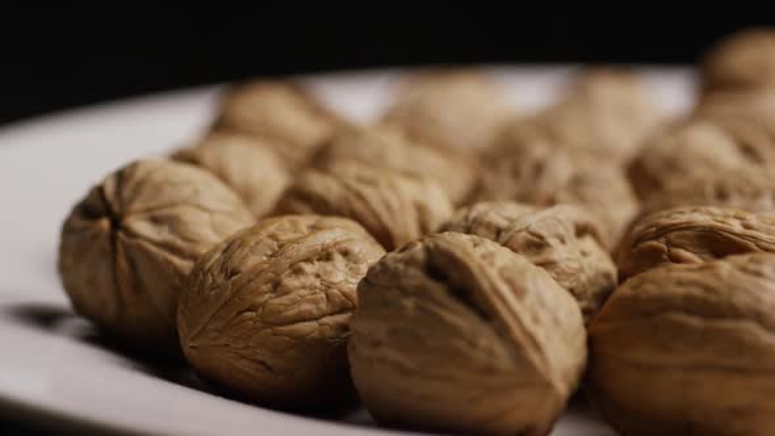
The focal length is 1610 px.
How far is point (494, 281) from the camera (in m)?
0.26
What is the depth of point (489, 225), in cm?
28.5
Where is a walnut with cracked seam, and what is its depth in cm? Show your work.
Location: (277, 310)
Edges: (225, 389), (340, 218)
Span in the image = √((340 − 225)² + (389 − 218)²) = 206 px
Actual span ≈ 3.5 cm
Distance = focal length × actual span ÷ span in the image = 1610 × 3.5 ÷ 206 = 27.4 cm
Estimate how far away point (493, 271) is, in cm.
25.7
